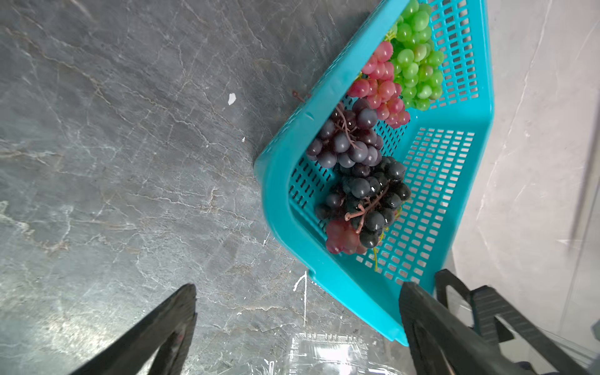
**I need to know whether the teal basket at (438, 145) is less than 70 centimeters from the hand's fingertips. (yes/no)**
yes

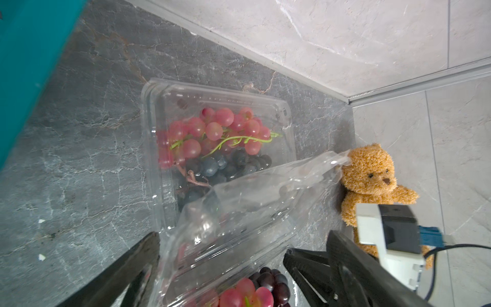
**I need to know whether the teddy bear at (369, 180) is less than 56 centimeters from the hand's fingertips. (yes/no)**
yes

